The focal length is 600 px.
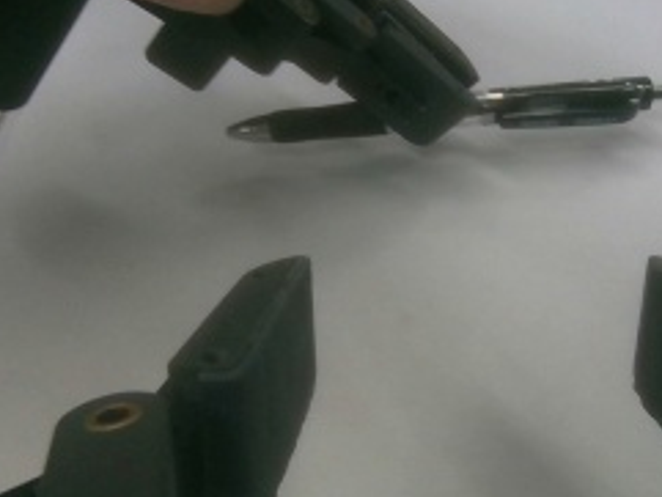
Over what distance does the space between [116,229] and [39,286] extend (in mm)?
29

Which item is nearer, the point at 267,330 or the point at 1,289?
the point at 267,330

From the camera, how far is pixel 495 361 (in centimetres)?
15.0

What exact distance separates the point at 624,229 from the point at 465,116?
0.196 feet

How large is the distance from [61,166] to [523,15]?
19.7 cm

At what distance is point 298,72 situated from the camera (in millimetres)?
255

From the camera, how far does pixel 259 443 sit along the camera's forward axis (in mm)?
71

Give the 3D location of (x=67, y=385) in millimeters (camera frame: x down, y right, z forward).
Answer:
(38, -71, 175)

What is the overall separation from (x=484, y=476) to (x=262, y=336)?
0.08 metres

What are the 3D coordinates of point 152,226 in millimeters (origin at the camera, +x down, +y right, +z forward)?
(-7, -58, 210)

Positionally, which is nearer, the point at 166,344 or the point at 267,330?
the point at 267,330

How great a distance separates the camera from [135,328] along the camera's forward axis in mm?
183

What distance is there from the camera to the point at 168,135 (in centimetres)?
24.3

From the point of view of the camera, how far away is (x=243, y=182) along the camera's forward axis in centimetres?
21.6

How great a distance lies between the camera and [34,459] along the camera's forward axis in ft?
0.53

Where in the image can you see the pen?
(572, 100)

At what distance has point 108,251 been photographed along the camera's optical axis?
207mm

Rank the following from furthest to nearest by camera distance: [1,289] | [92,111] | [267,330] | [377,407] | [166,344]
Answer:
[92,111]
[1,289]
[166,344]
[377,407]
[267,330]
